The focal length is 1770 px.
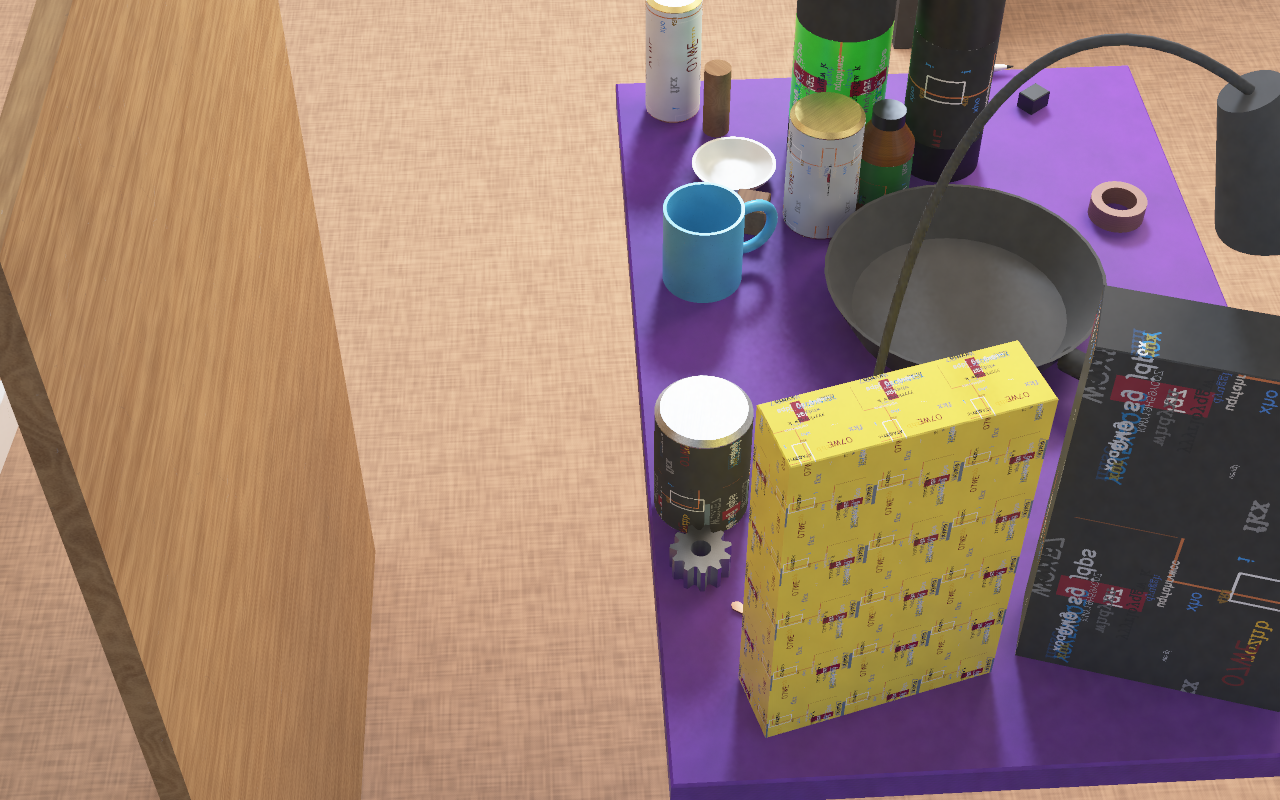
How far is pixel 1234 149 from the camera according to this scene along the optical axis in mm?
1064

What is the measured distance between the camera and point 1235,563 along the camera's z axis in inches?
45.89

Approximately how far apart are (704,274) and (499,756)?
0.805 m

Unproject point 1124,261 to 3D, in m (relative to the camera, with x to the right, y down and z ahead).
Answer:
(0.435, -0.124, 1.591)

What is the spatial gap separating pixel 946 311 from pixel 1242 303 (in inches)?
49.42

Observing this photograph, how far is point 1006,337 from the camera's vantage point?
59.81 inches

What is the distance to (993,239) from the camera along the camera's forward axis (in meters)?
1.599

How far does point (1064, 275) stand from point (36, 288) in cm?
95.2

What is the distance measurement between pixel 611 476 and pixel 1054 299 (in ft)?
3.131

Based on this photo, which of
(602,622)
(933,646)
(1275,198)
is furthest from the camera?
(602,622)

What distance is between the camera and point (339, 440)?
6.568 ft

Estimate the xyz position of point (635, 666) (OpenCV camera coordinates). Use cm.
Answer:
(-0.6, 32.8, 218.3)

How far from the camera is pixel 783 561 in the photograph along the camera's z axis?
1.103 meters

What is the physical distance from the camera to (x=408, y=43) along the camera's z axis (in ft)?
10.113

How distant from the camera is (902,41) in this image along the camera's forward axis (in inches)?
120.16

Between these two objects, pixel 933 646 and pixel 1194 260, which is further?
pixel 1194 260

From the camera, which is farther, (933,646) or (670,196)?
(670,196)
